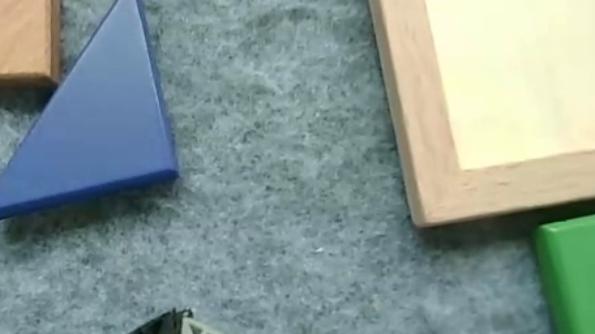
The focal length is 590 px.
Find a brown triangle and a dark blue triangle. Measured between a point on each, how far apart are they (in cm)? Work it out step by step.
Brown triangle: at (1, 29), depth ≈ 13.8 cm
Dark blue triangle: at (94, 127), depth ≈ 13.3 cm
Difference across the image ≈ 3.2 cm
Depth difference = 13.8 - 13.3 = 0.5 cm
Total distance = √(difference across the image² + depth difference²) = √(3.2² + 0.5²) = 3.2 cm
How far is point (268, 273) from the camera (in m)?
0.136
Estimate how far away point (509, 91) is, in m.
0.130
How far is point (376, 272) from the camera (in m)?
0.133
